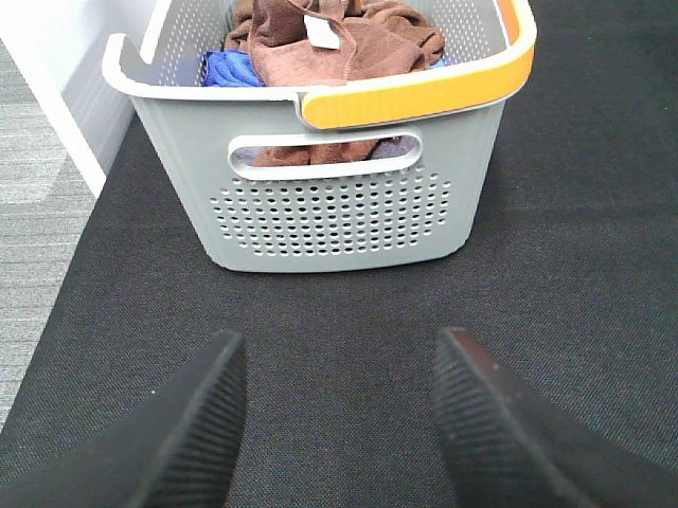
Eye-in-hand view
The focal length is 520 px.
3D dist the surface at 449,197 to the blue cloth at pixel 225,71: 25.8 cm
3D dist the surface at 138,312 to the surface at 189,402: 37.1 cm
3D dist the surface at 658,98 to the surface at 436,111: 39.6 cm
